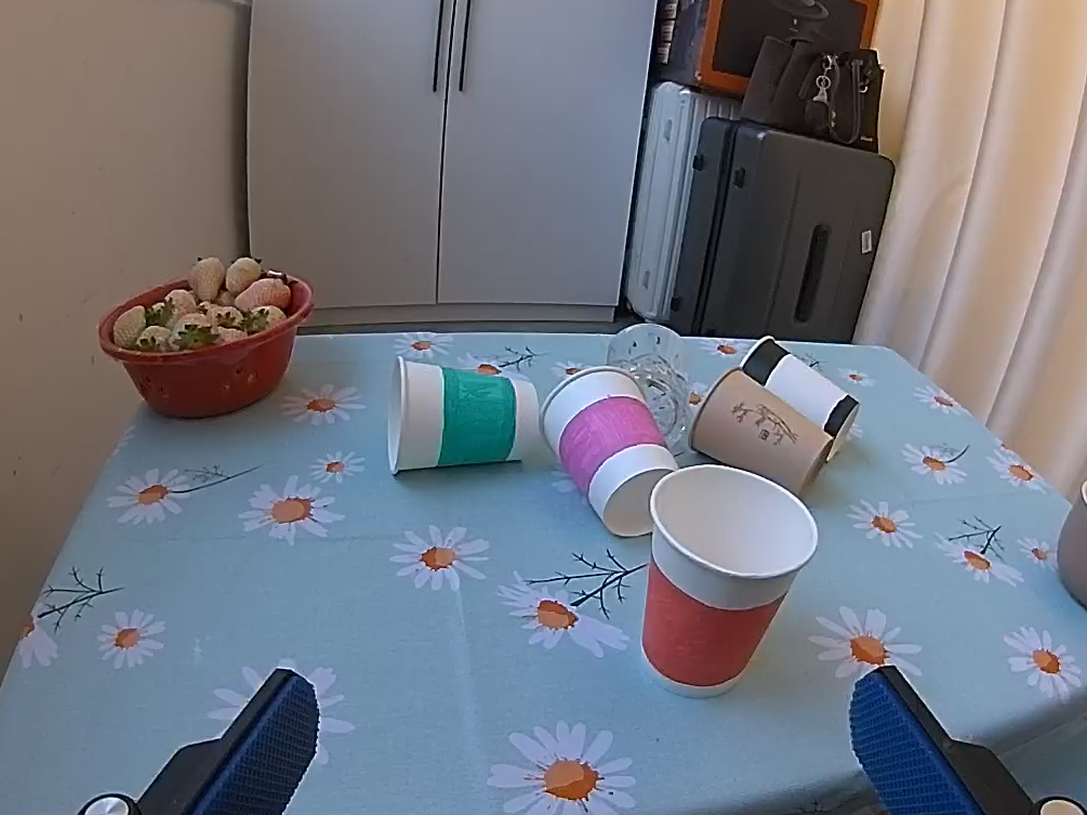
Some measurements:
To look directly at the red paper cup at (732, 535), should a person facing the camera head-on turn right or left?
left
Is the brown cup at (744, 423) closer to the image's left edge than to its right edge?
no
